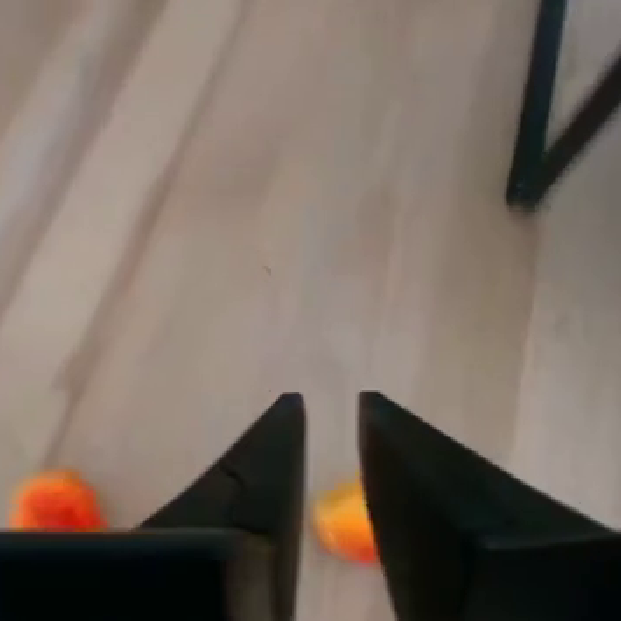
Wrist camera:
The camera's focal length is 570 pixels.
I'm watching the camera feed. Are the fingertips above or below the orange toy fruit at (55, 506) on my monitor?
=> The fingertips appear above the orange toy fruit at (55, 506) in the image.
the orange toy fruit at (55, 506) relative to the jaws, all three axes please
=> I can touch the orange toy fruit at (55, 506) with my fingertips by moving 9.2 centimetres left, 8.4 centimetres down and 7.6 centimetres forward.
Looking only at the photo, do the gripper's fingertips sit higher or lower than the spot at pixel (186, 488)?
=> In the photo, the gripper's fingertips appear higher than the spot at pixel (186, 488).
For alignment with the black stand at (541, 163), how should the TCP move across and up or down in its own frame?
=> In the gripper frame, pointing the fingers straight at the black stand at (541, 163) calls for a shift of 11.3 centimetres right and 3.1 centimetres up.
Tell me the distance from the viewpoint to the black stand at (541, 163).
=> The black stand at (541, 163) appears at a camera distance of 25.9 centimetres.
